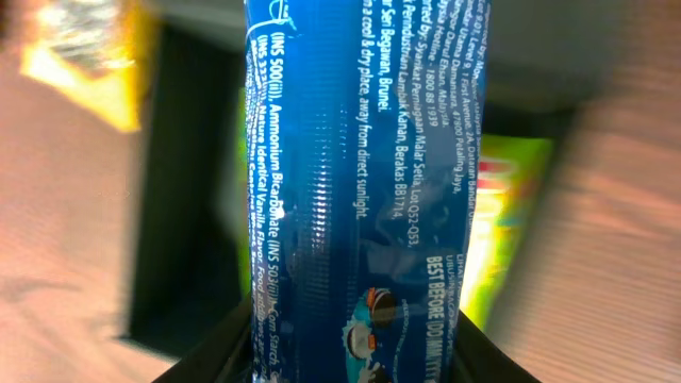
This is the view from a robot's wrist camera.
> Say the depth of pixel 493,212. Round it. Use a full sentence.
Seen from the camera, pixel 493,212 lies at a depth of 19 centimeters.
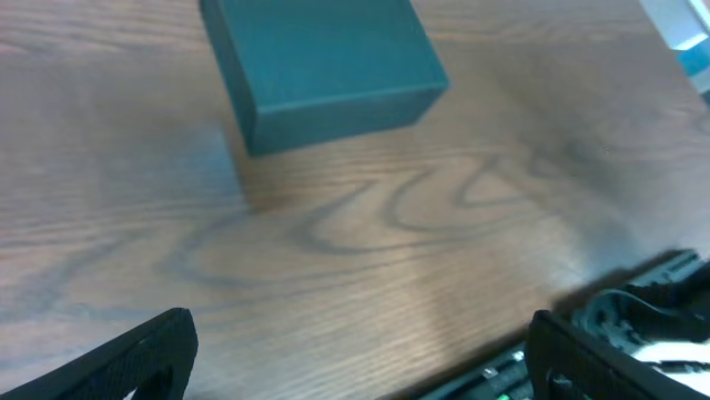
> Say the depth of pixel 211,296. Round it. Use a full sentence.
Seen from the camera, pixel 211,296 lies at a depth of 30 centimeters.
